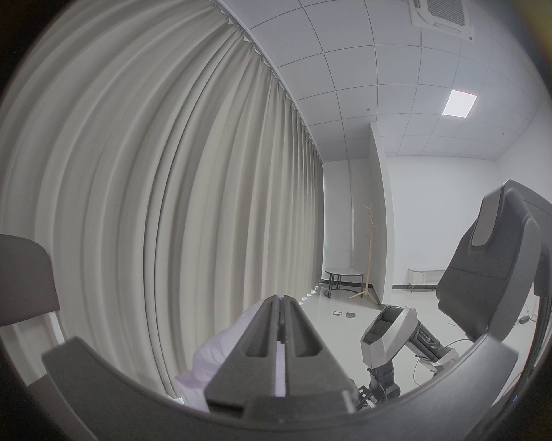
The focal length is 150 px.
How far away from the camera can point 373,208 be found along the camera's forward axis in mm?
2410

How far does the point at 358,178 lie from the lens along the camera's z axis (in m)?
2.779

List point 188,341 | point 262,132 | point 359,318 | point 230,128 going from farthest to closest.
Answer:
point 359,318 > point 262,132 > point 230,128 > point 188,341

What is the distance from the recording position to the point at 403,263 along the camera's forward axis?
2.160 metres

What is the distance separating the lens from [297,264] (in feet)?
5.533

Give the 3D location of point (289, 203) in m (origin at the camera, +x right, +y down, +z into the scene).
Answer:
(0.137, -0.179, 1.494)

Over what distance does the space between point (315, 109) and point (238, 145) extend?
1.731 metres

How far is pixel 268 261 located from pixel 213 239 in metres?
0.559

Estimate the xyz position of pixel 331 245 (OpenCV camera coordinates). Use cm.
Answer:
(110.5, 49.4, 287.3)

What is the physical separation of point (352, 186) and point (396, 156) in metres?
1.217

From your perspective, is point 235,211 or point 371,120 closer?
point 235,211

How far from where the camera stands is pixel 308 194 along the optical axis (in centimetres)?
209.8

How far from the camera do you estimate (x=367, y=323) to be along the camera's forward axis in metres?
1.237

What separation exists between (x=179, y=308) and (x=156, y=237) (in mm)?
364

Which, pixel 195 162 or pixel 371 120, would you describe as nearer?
pixel 195 162

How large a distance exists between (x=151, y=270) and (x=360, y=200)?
318.2 cm

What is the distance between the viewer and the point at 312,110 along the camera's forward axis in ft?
6.110

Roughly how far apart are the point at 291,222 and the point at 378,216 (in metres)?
1.571

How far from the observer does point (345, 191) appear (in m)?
2.881

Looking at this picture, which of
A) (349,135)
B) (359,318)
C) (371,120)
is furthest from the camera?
(349,135)

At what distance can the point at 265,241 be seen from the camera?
1.080 metres

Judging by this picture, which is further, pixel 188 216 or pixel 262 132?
pixel 262 132

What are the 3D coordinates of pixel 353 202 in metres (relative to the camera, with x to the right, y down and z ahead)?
(1.552, -0.380, 2.785)
